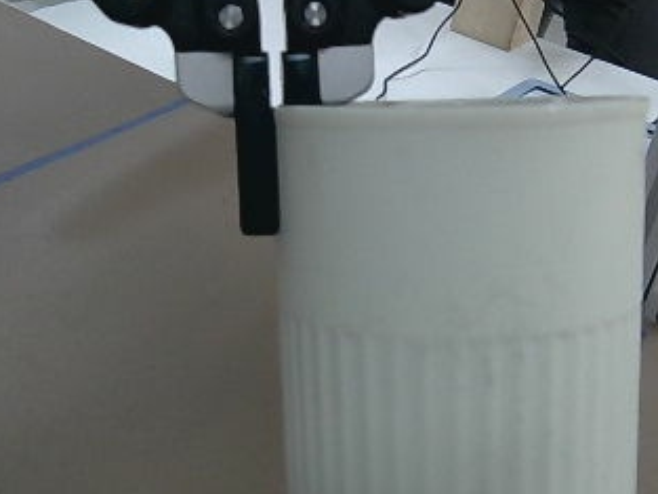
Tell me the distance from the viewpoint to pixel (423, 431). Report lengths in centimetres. I'd estimate 17.2 cm.
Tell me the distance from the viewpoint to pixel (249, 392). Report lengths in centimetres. I'd estimate 52.4 cm.
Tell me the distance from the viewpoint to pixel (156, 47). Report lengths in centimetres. I'd estimate 112.6 cm.
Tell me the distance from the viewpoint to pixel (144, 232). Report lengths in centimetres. I'd estimate 63.2 cm.
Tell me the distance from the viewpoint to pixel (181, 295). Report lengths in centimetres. I'd estimate 58.4 cm.
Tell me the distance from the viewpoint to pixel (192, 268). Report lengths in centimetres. I'd estimate 60.8 cm.
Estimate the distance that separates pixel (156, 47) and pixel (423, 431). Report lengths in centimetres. I get 101.4 cm.
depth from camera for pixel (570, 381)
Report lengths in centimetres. Approximately 17.1 cm.
